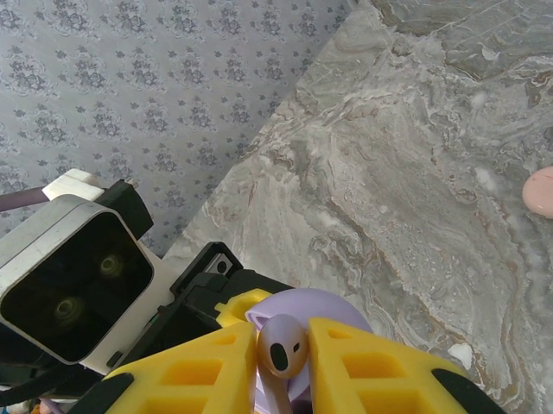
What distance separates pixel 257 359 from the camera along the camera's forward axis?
3.48 inches

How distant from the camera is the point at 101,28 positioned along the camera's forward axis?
53.4 cm

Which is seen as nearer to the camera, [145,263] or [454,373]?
[454,373]

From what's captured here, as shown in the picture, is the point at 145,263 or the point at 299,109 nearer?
the point at 145,263

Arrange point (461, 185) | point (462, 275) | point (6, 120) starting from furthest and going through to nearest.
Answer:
1. point (6, 120)
2. point (461, 185)
3. point (462, 275)

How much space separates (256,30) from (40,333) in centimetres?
66.5

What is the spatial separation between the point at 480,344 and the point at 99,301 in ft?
1.013

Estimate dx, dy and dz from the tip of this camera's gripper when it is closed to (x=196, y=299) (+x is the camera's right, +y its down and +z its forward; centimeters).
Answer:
(-3.8, 0.7, 5.9)

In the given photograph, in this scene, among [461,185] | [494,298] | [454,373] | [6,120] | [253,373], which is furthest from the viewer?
[6,120]

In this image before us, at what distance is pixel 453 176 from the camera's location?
0.379 metres

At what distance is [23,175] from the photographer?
569 millimetres

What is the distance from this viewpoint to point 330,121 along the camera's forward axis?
0.560 m

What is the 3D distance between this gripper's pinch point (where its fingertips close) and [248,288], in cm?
6.2

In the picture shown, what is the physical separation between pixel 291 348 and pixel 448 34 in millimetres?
539

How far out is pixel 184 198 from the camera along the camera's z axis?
730 millimetres

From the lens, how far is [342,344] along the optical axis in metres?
0.074

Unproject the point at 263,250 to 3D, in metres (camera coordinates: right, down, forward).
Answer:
(-0.023, 0.068, 0.525)

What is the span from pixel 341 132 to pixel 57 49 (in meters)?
0.461

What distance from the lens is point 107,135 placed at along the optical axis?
0.605m

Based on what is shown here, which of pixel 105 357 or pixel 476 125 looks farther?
pixel 476 125

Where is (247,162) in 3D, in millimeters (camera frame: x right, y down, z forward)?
(-60, -87, 667)

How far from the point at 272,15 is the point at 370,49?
0.211 meters

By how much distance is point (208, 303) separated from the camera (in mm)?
150

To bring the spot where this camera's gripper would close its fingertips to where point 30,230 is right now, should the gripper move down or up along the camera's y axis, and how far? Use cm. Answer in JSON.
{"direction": "up", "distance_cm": 2.8}

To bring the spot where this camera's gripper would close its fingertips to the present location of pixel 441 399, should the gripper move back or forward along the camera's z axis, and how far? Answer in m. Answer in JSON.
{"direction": "back", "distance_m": 0.040}

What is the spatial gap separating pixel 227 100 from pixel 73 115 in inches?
10.96

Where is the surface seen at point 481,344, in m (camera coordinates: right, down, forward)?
(0.178, 0.121, 0.292)
